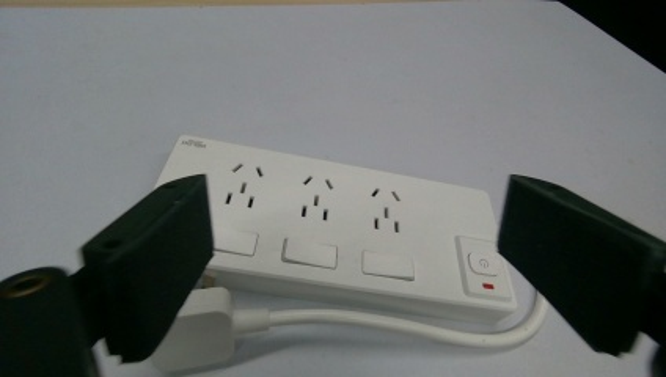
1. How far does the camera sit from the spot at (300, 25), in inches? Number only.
14.7
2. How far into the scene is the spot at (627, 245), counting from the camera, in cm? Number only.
6.6
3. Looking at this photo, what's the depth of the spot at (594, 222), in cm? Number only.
7.3
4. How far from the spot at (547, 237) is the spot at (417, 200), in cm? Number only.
14.1
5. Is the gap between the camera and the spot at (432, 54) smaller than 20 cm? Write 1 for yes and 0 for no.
0
